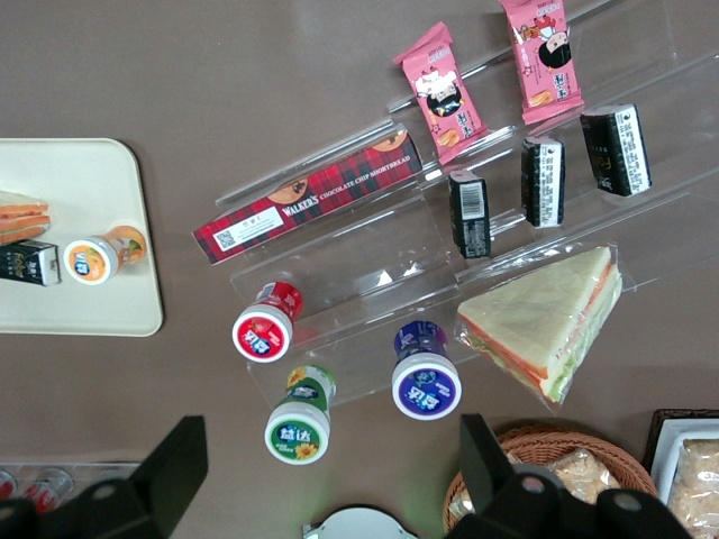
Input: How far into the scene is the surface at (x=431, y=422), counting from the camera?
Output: 63 cm.
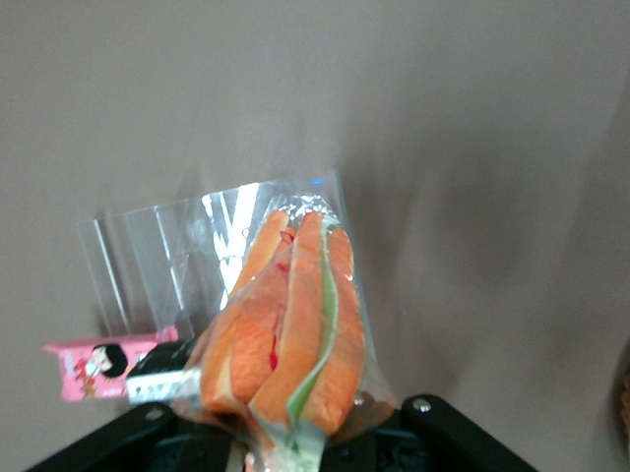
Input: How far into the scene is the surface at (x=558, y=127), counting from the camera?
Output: 34 cm.
